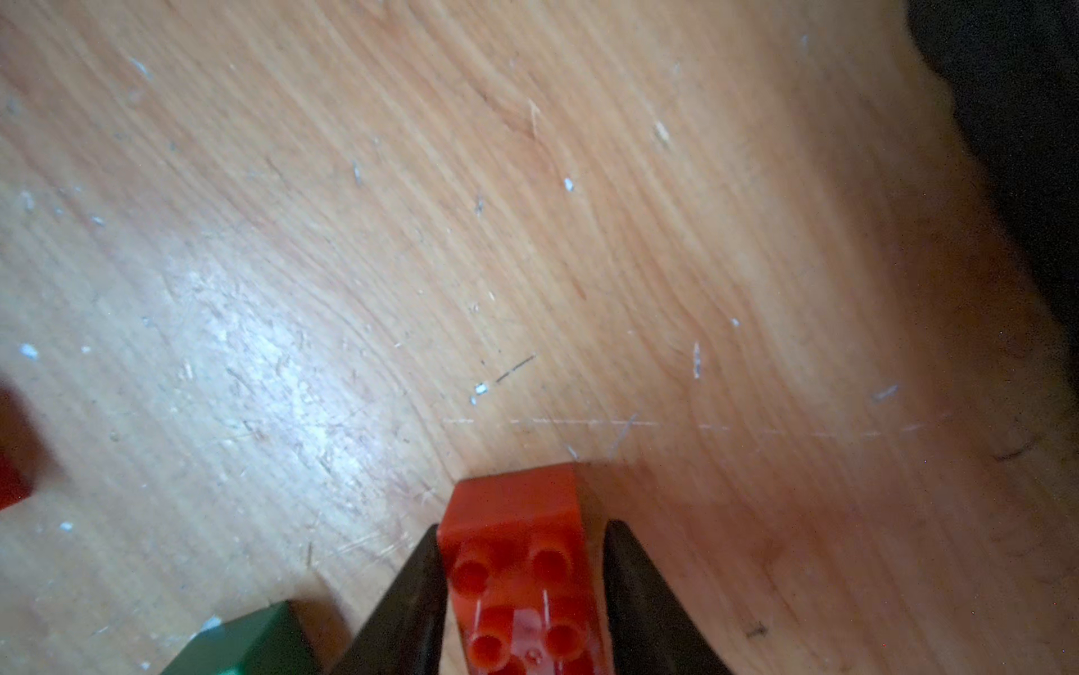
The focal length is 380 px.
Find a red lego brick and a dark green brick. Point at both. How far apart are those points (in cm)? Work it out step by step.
Red lego brick: pixel (511, 530), depth ≈ 7.8 cm
Dark green brick: pixel (256, 645), depth ≈ 9.7 cm
Offset across the image ≈ 7.6 cm
Depth offset = 9.7 − 7.8 = 1.9 cm
Straight-line distance = √(offset across the image² + depth offset²) = √(7.6² + 1.9²) = 7.8 cm
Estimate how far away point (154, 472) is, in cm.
10.7
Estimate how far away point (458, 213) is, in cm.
9.5
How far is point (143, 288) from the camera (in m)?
0.101
